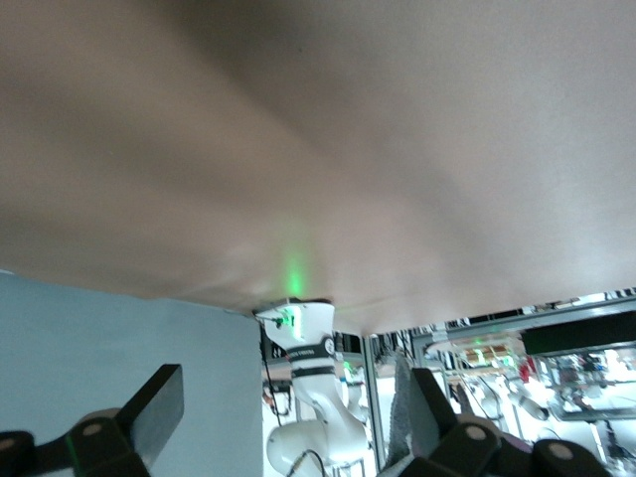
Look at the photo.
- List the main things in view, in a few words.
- White robot arm, black gripper jaws, large brownish surface, pale blue-grey panel, metal framing, green light.
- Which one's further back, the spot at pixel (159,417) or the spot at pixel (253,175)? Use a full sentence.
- Given the spot at pixel (159,417) and the spot at pixel (253,175), the farther one from the lens is the spot at pixel (253,175).
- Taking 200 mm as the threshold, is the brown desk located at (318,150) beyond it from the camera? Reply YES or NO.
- YES
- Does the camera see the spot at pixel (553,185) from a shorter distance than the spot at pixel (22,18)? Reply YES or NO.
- NO
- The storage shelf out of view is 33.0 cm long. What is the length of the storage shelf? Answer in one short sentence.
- The storage shelf is 33.0 cm long.
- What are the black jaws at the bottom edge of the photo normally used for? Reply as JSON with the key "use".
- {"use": "gripping and holding objects"}
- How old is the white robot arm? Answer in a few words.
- Can't tell from the photo.
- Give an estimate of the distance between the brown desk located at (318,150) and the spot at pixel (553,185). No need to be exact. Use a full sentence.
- distance from the brown desk located at (318,150) to the spot at pixel (553,185) is roughly 346 mm
